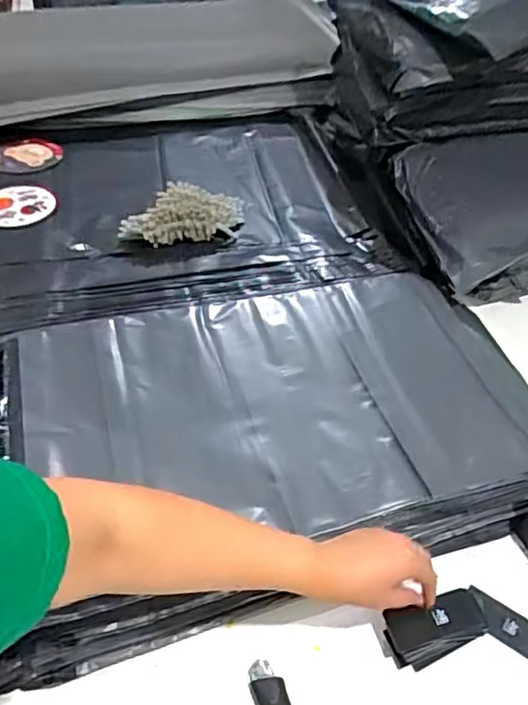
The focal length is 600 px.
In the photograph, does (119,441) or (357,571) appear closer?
(357,571)

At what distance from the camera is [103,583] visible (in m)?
0.390

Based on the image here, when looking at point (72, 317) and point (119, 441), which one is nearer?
point (119, 441)

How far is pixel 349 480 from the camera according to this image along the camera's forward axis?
0.665 meters

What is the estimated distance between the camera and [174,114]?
4.409ft

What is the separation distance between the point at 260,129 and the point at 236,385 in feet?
2.494

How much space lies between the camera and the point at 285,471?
0.685 metres

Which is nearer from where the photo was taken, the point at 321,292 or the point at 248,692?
the point at 248,692

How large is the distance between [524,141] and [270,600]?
943mm

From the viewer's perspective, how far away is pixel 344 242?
1.048 meters

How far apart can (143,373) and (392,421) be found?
32.3cm

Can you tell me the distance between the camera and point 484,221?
0.952 meters

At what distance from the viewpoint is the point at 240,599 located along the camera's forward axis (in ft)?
1.895

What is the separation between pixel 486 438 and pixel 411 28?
738 millimetres

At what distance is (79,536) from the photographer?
37.1cm

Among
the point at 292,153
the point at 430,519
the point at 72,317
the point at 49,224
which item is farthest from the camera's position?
the point at 292,153

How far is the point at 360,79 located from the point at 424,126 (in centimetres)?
21.9

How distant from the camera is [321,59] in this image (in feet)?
4.645

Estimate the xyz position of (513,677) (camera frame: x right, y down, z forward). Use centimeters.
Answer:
(24.0, 31.2, 53.8)

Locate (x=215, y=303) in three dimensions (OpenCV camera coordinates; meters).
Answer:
(-0.071, -0.071, 0.924)

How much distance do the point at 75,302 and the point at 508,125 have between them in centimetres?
84.3

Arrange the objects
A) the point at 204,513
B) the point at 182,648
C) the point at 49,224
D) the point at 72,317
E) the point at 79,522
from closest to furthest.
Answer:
the point at 79,522 < the point at 204,513 < the point at 182,648 < the point at 72,317 < the point at 49,224

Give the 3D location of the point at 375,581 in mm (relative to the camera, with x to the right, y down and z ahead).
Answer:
(96, 197, 498)
